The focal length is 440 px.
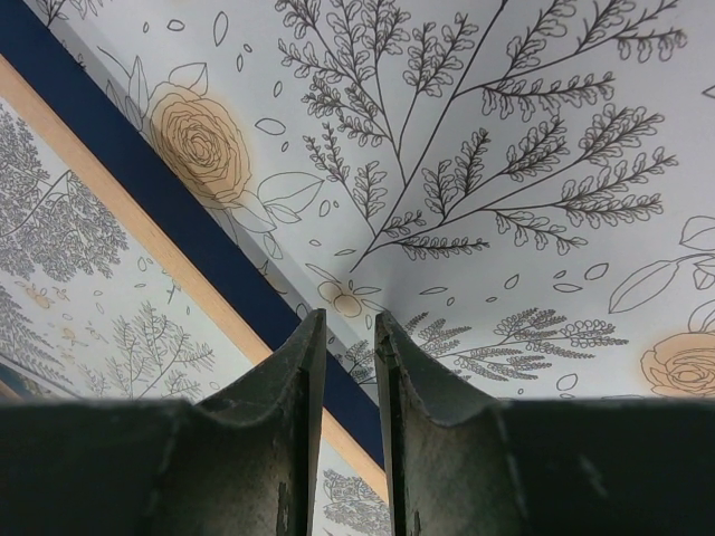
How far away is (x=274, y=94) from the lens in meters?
0.12

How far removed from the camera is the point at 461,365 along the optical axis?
0.491ft

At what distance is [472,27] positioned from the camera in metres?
0.09

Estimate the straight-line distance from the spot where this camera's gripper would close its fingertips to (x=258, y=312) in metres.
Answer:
0.04

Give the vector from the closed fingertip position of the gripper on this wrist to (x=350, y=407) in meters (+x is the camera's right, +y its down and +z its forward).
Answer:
(0.000, 0.037, 0.023)

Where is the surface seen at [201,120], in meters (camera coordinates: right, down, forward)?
(-0.048, -0.046, 0.135)

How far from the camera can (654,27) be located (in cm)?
8.2

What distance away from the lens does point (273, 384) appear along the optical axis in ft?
0.28

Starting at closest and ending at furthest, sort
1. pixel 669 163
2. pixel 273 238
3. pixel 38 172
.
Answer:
pixel 669 163
pixel 273 238
pixel 38 172

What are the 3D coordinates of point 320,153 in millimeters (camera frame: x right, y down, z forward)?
(-10, -33, 126)

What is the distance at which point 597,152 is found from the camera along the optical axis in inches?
3.84

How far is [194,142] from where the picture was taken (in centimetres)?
14.1

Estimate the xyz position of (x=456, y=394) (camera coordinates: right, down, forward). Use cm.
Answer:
(1.8, 2.3, 7.9)

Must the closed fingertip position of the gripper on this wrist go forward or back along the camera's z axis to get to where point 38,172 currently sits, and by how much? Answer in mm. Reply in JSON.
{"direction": "forward", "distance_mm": 34}

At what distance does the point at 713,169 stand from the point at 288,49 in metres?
0.10

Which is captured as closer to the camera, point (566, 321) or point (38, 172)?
point (566, 321)

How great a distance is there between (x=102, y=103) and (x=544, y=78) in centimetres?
13.5

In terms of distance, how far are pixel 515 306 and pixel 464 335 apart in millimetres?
21

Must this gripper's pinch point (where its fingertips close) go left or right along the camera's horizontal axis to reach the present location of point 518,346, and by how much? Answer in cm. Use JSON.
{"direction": "right", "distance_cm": 5.3}

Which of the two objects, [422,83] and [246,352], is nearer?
[422,83]

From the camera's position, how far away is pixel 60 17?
13.4cm

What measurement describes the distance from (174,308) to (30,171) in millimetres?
83

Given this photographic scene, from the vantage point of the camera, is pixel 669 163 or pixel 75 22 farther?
pixel 75 22

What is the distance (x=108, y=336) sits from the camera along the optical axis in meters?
0.24

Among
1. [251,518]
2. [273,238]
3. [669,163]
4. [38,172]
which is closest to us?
[251,518]

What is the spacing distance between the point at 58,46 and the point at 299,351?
12.7 centimetres

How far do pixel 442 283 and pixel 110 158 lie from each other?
0.12 metres
